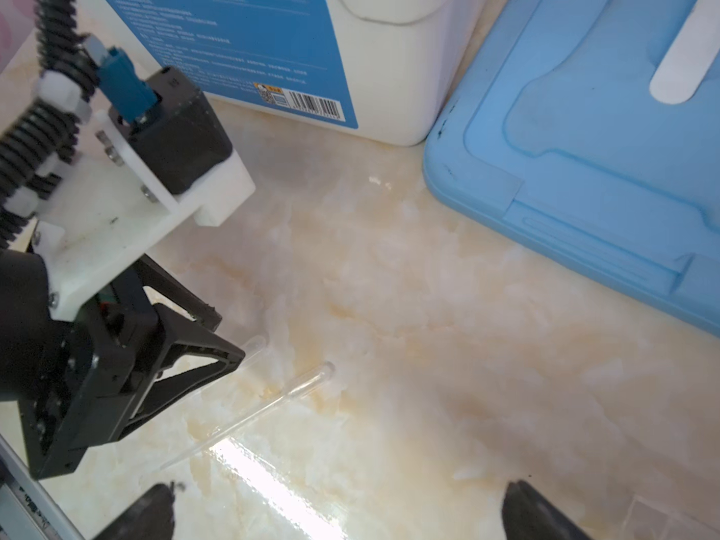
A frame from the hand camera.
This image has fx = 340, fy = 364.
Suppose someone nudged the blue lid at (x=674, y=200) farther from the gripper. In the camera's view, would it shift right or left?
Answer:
right
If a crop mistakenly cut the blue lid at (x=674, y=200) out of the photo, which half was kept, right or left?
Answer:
left
